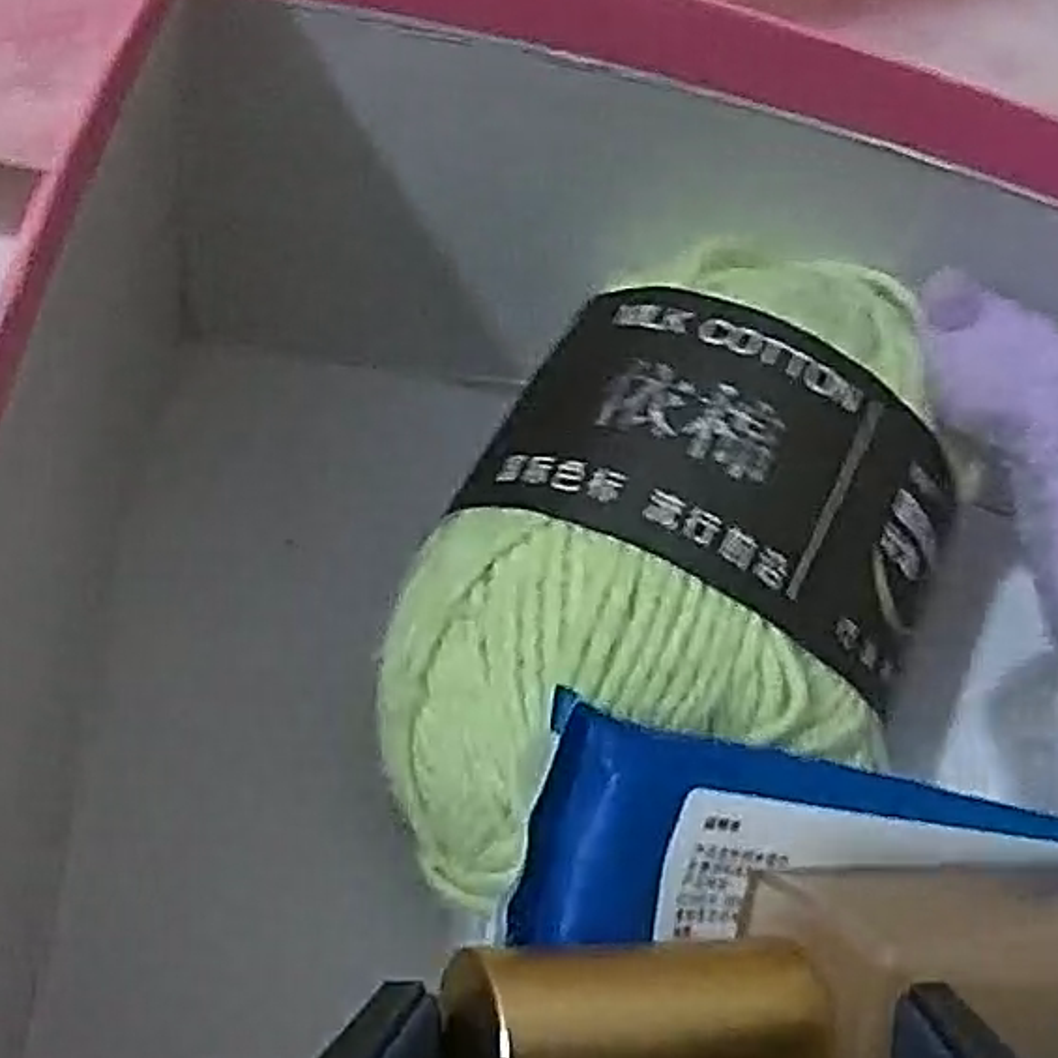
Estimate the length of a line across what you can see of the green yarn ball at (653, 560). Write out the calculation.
Real size ≈ 8.8 cm
Endpoints: (378, 670), (942, 445)
Size in pixels = √((942 - 378)² + (670 - 445)²) = 607 px
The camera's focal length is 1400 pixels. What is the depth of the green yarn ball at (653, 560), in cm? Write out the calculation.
Depth = focal length × real size / size in pixels = 1400 × 8.8 / 607 = 20.3 cm
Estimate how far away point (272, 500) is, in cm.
24.2
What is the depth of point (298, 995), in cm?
21.5
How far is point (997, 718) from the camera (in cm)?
27.4
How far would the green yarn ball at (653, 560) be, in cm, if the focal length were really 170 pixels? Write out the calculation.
Depth = focal length × real size / size in pixels = 170 × 8.8 / 607 = 2.5 cm
